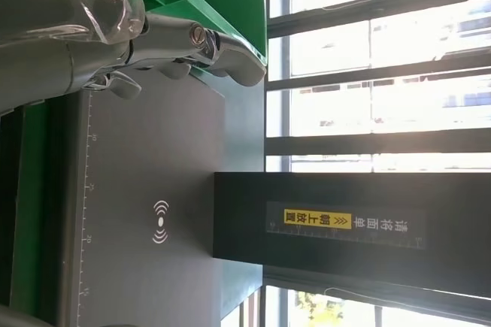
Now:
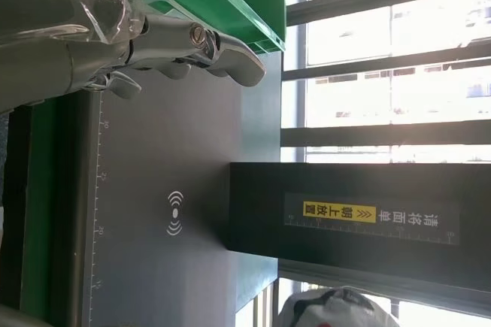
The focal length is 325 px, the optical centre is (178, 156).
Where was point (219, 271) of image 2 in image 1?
[205, 278]
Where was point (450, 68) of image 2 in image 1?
[426, 79]
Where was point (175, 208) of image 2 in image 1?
[161, 217]
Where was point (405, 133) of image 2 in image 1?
[386, 142]
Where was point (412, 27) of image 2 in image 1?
[390, 40]
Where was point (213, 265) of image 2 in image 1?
[199, 273]
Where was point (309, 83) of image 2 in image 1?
[293, 92]
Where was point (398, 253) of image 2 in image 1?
[372, 258]
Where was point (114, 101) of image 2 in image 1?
[102, 114]
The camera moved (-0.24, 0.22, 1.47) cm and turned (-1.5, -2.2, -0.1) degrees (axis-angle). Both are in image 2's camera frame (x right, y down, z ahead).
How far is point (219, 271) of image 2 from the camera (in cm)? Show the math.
In image 1: (205, 278)
Lens distortion: small
Corrected for the turn = (205, 278) rotated by (1.5, 2.2, 0.1) degrees = (217, 269)
Shift in x = 217 - 219 = -2 px, too small to triangulate
Depth ≈ 46.0 cm
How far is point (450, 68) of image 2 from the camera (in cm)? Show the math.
In image 1: (426, 79)
Lens distortion: small
Corrected for the turn = (426, 79) rotated by (1.5, 2.2, 0.1) degrees = (448, 68)
Shift in x = 448 - 450 = -2 px, too small to triangulate
Depth ≈ 251.1 cm
